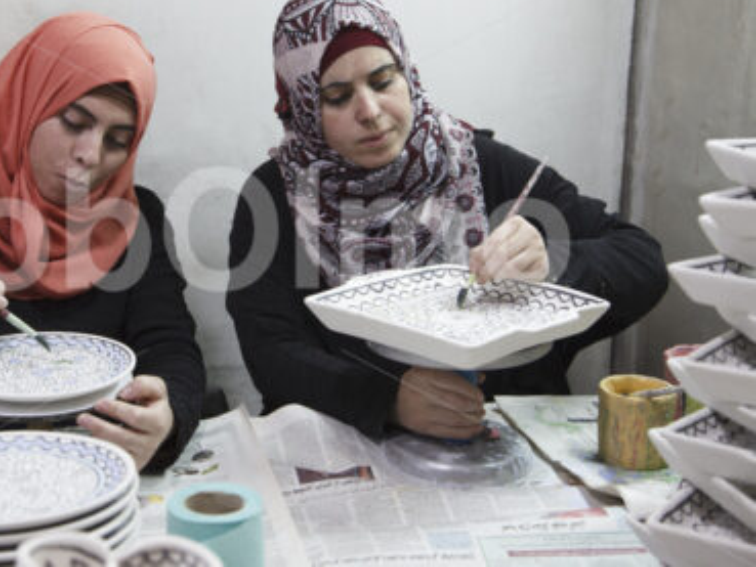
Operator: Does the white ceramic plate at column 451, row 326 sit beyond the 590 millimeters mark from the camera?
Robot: yep
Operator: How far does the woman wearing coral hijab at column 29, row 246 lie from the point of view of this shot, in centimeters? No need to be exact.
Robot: 155 centimeters
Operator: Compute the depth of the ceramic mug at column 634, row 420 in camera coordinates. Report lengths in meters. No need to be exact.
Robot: 1.28 meters
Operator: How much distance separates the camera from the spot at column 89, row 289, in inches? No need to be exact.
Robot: 63 inches
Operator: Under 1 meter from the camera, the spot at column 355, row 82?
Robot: nope
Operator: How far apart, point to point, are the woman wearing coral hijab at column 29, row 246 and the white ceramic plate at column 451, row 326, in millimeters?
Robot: 565 millimeters
